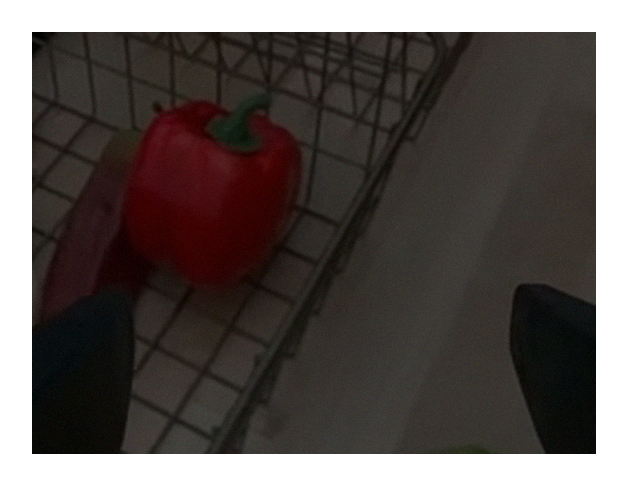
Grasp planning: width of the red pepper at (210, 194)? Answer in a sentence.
That'd be about 3.0 inches.
